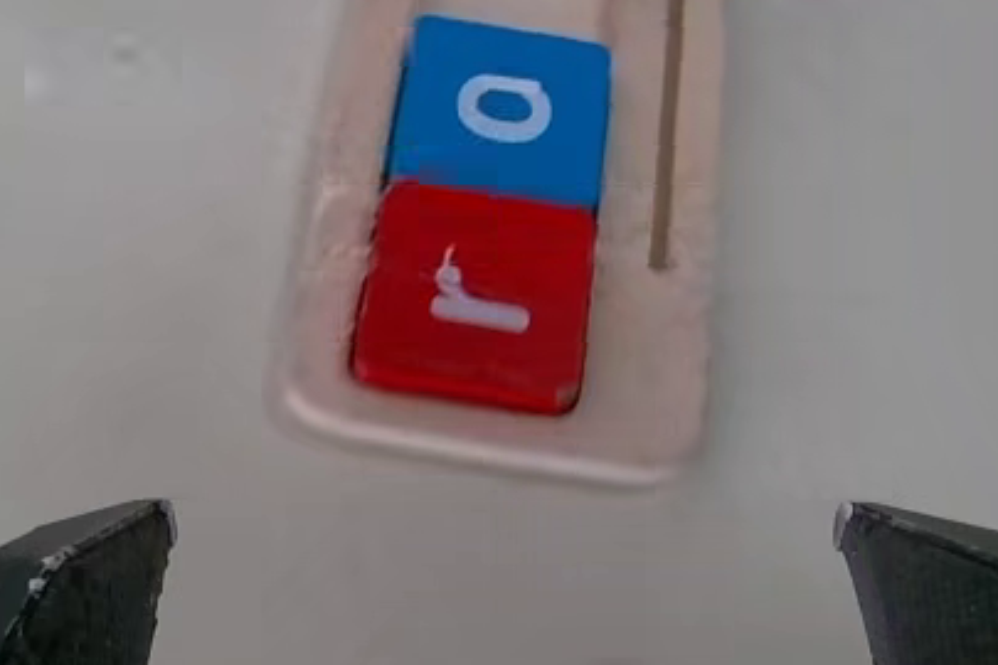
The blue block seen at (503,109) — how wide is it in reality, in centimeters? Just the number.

3.1

